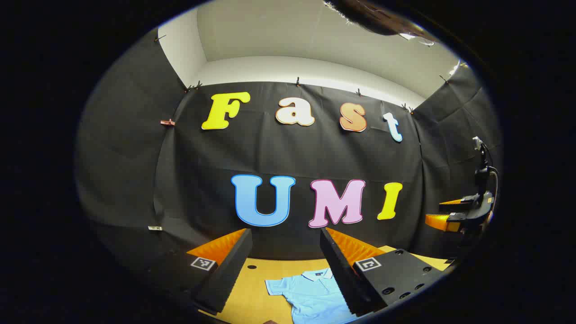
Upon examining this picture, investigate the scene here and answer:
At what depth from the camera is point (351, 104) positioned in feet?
3.091

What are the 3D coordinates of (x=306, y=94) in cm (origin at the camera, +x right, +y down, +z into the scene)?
(10.9, -56.2, 91.2)

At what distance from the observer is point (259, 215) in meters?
0.711

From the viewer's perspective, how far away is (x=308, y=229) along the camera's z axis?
2.440 feet

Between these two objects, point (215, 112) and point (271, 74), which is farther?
point (271, 74)

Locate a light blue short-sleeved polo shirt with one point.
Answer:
[310,294]

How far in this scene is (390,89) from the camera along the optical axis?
1.474m

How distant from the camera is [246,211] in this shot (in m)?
0.705

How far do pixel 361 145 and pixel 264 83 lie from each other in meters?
0.838

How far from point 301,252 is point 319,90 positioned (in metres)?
1.274

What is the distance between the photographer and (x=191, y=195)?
667 millimetres

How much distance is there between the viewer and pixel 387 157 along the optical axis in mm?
872

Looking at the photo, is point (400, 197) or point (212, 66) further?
point (212, 66)

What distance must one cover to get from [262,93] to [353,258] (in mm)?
1034

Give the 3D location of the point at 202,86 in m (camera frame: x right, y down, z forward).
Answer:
(-0.691, -0.693, 0.810)

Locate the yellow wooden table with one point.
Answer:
(252, 288)

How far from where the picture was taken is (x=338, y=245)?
103 millimetres

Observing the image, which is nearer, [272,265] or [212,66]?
[272,265]

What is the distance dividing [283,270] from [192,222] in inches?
24.31
